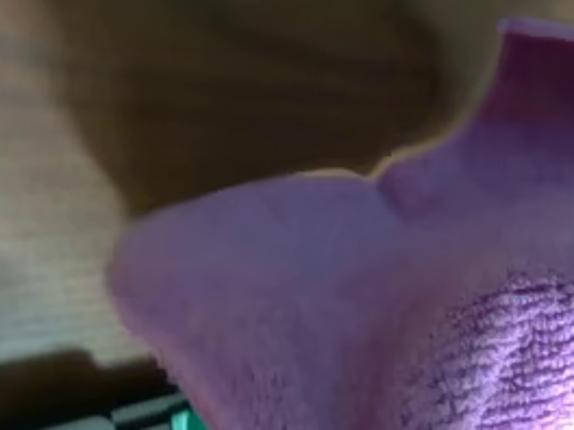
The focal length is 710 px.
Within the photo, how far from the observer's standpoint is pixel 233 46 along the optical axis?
0.303 m

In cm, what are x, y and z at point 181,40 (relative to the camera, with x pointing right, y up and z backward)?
(-4.0, 6.8, -29.3)

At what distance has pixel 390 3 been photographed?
1.079 feet

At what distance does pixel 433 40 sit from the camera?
1.130ft

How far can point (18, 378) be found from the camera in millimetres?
300

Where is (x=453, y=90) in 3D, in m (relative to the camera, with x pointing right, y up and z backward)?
(0.086, 0.064, -0.357)

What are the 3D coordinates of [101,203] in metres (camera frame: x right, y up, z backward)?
(-0.072, 0.004, -0.296)

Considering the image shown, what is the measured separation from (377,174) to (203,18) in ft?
0.340

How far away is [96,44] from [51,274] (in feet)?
0.298

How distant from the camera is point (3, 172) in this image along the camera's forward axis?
0.278 metres

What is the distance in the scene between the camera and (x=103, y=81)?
0.285 m

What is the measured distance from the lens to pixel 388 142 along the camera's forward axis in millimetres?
348

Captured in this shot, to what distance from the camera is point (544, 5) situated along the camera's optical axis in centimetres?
36.9

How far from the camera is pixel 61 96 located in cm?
28.0

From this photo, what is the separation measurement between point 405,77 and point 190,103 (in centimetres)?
10.6
